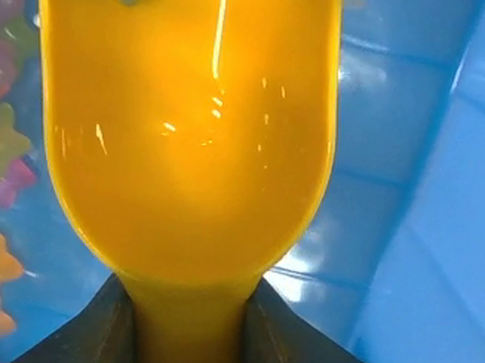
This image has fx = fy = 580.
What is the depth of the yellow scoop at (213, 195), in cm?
11.9
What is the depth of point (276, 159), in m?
0.12
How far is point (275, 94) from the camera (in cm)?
11.9
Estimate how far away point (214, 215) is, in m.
0.12
